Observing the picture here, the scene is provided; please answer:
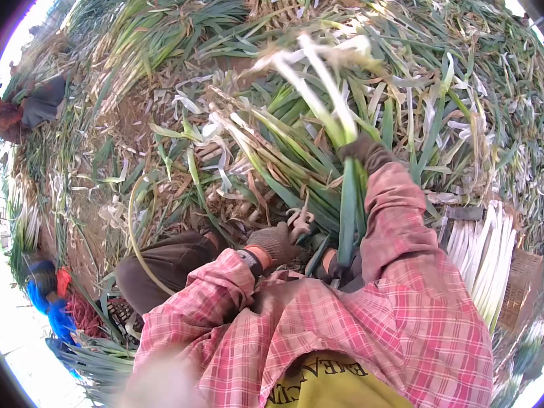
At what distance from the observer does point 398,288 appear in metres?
0.22

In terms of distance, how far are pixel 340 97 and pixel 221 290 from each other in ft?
1.62

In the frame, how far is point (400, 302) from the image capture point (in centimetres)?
20.7

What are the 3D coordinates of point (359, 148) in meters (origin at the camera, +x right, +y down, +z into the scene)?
(0.192, -0.122, 0.420)

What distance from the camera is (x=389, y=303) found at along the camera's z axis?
22.3cm

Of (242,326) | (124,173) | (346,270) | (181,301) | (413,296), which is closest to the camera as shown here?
(413,296)

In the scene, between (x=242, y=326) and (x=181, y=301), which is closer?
(x=242, y=326)

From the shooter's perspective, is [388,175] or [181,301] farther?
[388,175]

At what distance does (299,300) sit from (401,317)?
15.3 centimetres

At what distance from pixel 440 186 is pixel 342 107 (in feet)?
1.85

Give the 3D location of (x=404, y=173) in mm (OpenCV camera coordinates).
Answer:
(250, -58, 334)

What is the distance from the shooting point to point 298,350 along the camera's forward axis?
0.19 m

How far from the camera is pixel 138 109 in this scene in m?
0.83

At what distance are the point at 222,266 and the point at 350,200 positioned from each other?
33.1 centimetres

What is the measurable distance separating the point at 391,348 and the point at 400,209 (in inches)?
8.87

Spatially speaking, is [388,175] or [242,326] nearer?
[242,326]

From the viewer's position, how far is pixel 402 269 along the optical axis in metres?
0.24

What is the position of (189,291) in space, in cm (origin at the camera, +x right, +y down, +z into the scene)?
(-14.2, 14.7, 31.2)

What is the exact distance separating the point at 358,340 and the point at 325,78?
21.71 inches

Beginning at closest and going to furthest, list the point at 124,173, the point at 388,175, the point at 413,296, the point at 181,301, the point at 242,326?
1. the point at 413,296
2. the point at 242,326
3. the point at 181,301
4. the point at 388,175
5. the point at 124,173

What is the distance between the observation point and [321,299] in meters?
0.28

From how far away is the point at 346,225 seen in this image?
19.51 inches

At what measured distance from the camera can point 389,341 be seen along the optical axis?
176 mm
